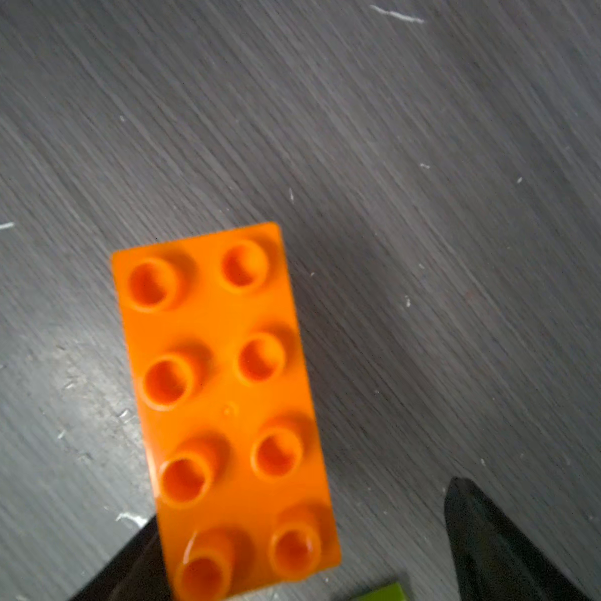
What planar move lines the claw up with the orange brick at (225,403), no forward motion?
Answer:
Left by 21 millimeters and up by 45 millimeters
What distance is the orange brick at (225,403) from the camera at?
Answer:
61 millimeters
